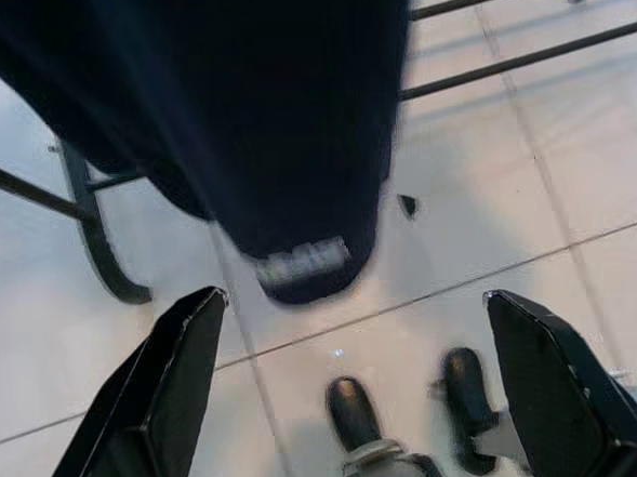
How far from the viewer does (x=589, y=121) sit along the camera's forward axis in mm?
796

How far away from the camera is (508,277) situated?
0.73 m

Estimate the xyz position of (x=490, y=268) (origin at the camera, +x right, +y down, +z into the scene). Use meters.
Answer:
(0.292, 0.052, 0.740)

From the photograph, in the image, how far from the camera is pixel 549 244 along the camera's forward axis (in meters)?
0.75

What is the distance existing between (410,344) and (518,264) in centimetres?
23.2

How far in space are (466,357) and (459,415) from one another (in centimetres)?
8.7

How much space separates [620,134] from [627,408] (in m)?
0.91

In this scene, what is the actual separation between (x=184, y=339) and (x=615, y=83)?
988 millimetres

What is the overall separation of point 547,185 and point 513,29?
30.2cm

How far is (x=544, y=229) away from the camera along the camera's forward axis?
75.3 centimetres

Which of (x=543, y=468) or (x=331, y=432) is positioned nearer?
(x=543, y=468)

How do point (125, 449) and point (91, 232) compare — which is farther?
point (91, 232)

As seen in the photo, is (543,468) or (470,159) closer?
(543,468)

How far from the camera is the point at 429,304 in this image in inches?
28.50

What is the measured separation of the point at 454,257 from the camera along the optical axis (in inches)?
29.26

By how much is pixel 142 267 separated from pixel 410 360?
0.47 metres

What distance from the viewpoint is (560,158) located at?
0.78 metres

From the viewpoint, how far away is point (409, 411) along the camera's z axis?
2.232 feet

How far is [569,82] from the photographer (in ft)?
2.67

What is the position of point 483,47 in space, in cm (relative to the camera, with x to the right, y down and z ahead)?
(30.9, -35.7, 81.5)

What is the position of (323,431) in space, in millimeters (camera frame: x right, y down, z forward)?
(9, 299, 680)
